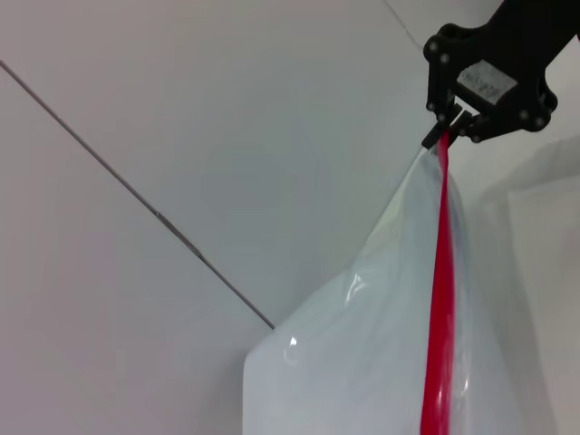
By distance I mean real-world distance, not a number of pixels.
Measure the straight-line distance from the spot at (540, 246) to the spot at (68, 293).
32.2 cm
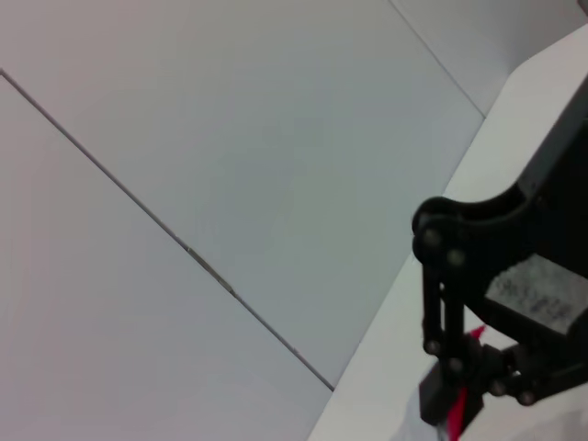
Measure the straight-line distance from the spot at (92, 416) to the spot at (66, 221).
10.8 cm
